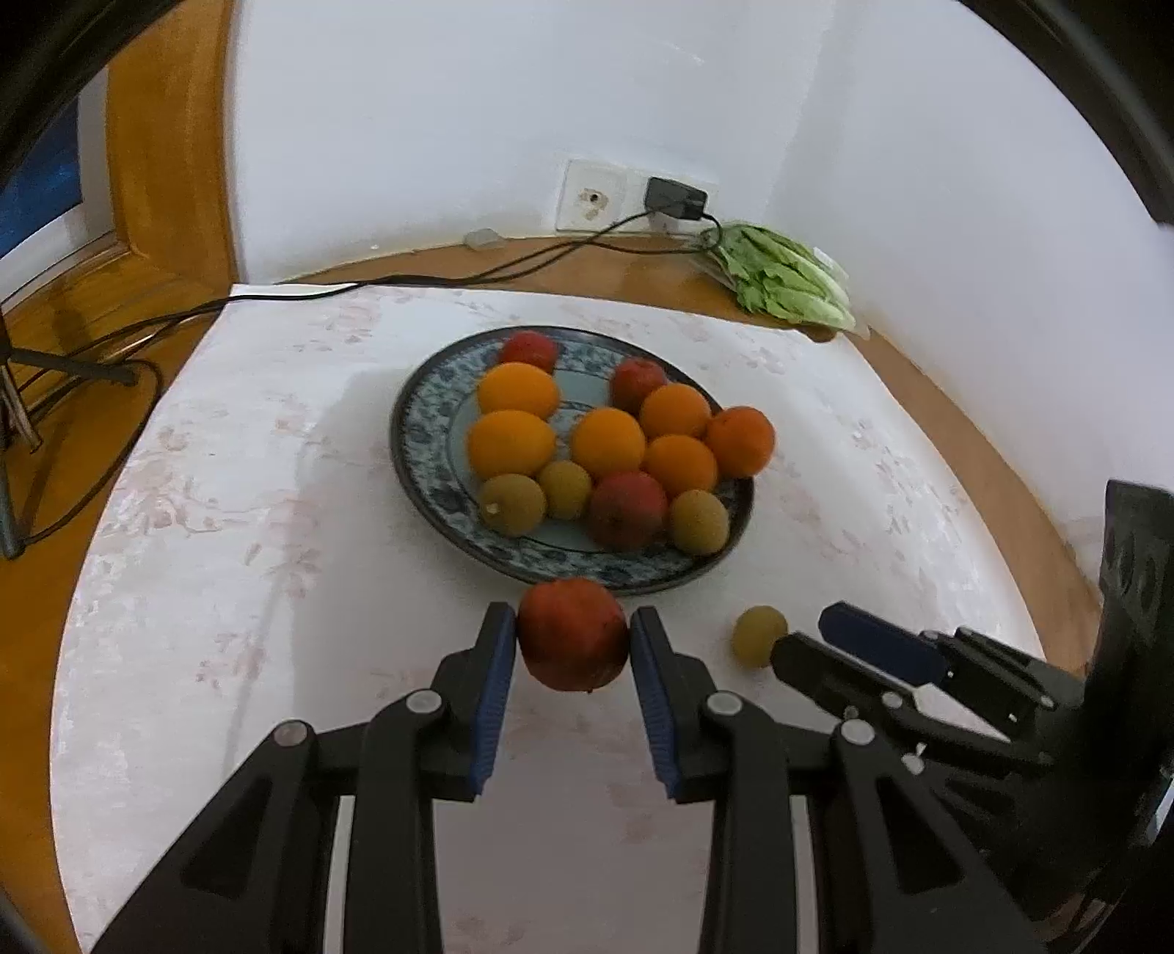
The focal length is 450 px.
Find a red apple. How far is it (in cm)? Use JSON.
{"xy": [536, 349], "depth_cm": 21.7}
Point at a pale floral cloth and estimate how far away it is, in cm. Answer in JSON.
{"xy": [263, 574], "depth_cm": 14.7}
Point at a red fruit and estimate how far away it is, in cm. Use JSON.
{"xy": [572, 630], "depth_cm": 11.1}
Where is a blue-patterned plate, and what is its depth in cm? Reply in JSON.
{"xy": [434, 412], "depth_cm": 20.7}
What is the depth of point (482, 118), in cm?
29.4
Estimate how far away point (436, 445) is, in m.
0.196
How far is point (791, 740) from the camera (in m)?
0.068
